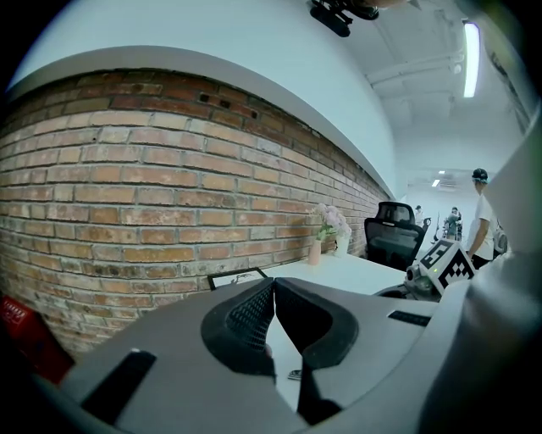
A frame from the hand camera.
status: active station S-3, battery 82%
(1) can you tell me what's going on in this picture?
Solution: a fisheye view from a gripper with black fingers shows a brick wall, a white table with flowers in a vase, a black office chair and a few people in the background.
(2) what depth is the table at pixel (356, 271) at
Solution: 51.5cm
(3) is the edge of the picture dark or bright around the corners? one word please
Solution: dark
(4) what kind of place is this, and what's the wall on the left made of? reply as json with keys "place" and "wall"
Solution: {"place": "indoor office or workspace", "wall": "brick"}
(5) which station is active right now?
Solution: the active station is S-3.
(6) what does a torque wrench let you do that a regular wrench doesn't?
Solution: it lets you tighten a bolt to a specific torque so it's not too loose or too tight.
